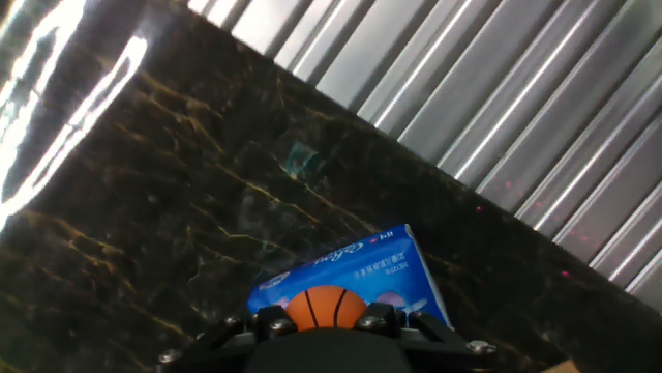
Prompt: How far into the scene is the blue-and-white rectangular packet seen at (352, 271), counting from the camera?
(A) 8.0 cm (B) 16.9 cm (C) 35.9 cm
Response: (C) 35.9 cm

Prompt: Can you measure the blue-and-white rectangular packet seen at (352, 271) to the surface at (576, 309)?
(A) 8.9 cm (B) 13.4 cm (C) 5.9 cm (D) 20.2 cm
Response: (D) 20.2 cm

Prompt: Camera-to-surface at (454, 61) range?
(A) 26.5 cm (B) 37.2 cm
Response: (B) 37.2 cm

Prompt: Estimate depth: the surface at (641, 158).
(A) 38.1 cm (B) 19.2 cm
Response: (A) 38.1 cm

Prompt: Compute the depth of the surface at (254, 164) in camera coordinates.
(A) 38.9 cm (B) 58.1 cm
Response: (A) 38.9 cm

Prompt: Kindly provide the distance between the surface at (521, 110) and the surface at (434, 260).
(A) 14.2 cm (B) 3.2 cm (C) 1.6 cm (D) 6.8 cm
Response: (A) 14.2 cm

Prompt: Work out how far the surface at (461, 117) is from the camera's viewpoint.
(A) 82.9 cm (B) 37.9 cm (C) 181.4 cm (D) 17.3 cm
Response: (B) 37.9 cm

